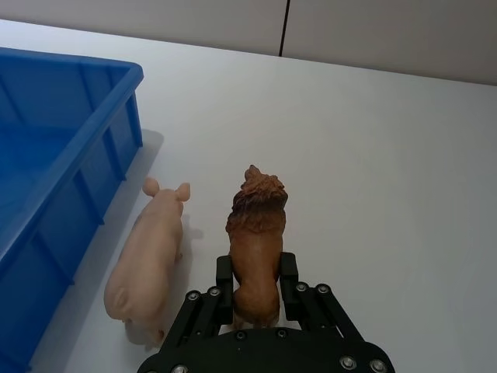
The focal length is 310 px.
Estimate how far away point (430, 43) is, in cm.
44.2
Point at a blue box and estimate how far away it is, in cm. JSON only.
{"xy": [71, 166], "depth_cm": 16.6}
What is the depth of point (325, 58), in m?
0.479
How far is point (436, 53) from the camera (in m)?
0.450
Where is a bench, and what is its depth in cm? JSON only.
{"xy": [373, 172], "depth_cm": 29.9}
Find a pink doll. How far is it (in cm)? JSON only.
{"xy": [151, 257], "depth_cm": 15.4}
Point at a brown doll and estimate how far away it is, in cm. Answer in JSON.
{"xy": [256, 225], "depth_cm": 16.2}
